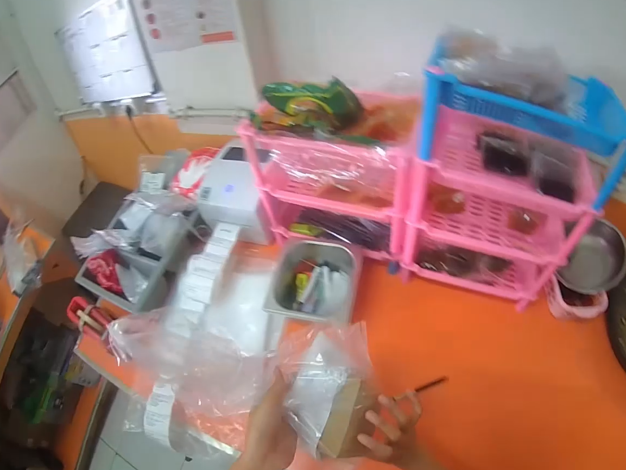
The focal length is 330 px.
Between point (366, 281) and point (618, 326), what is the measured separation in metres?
0.63

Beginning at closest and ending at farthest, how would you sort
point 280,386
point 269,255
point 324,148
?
1. point 280,386
2. point 324,148
3. point 269,255

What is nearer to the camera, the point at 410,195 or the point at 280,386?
the point at 280,386

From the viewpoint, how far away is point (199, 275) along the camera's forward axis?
705 mm

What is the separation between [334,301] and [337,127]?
0.34 m

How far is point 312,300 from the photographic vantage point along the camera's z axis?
2.217ft

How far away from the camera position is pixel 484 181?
48.5cm

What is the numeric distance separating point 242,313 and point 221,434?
0.844 feet

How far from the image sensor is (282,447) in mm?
299

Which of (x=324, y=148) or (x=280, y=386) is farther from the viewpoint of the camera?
(x=324, y=148)

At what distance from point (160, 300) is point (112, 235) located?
0.670 feet

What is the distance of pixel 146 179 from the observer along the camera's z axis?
33.96 inches

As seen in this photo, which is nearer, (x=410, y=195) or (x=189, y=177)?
(x=410, y=195)

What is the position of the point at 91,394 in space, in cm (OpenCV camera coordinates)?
(-113.9, 74.4, 124.2)

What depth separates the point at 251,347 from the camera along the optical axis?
629mm

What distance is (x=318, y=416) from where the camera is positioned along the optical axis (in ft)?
1.15

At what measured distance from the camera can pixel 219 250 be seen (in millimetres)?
728

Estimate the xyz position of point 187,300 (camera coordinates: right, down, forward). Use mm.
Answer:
(-285, 140, 698)

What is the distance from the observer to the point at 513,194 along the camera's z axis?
45.7 cm

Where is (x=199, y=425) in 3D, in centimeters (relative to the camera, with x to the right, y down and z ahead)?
(-23.0, 35.4, 53.5)

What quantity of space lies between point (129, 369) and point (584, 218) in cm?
93.1

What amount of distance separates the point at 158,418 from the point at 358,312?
45.9 cm

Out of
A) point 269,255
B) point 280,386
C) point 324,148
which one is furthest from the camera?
point 269,255
